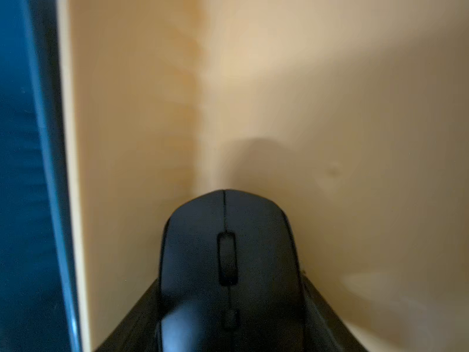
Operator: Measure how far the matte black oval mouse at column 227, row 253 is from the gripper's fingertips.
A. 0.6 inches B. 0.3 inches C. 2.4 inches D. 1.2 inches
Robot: D.
